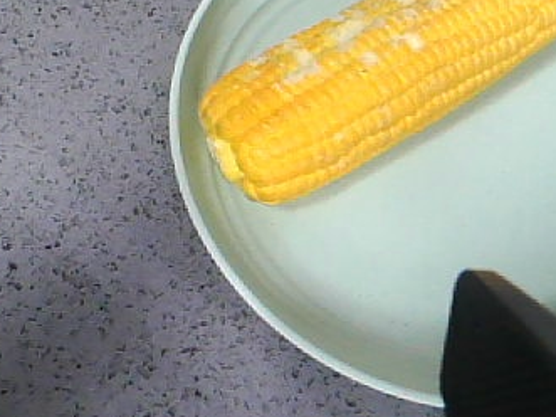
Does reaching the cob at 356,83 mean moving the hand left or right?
It's right for the cob at 356,83.
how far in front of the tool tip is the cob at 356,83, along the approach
Around 15.2 centimetres to go.
